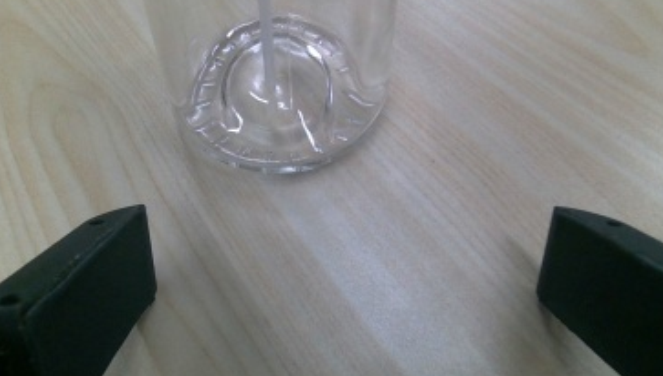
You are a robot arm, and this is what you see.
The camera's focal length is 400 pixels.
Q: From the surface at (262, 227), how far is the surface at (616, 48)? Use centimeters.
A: 13.4 cm
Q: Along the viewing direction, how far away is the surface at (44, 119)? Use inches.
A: 4.5 in
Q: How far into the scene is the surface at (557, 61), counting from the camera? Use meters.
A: 0.136 m
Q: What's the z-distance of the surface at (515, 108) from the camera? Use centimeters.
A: 12.6 cm
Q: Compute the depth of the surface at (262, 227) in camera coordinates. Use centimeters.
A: 10.2 cm
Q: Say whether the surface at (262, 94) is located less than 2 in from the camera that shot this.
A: No
